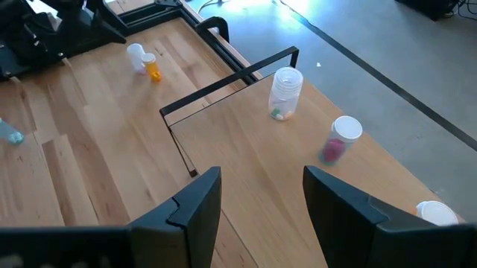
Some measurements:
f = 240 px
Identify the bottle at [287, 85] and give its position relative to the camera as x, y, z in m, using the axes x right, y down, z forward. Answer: (0.047, -0.052, 0.260)
